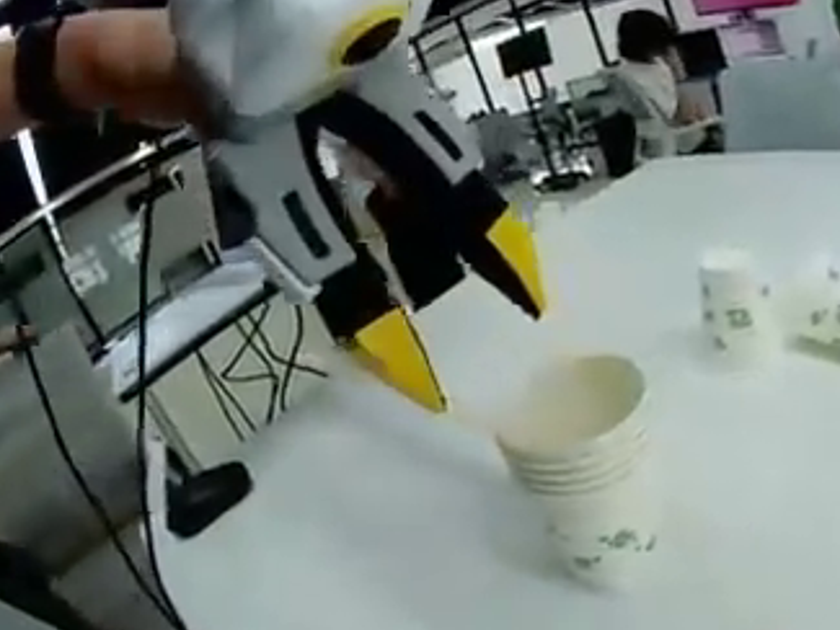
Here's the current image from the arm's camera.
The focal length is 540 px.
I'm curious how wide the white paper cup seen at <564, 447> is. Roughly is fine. 57 millimetres.
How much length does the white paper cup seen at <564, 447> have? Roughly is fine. 112 millimetres.
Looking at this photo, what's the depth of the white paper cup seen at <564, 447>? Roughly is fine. 210 millimetres.
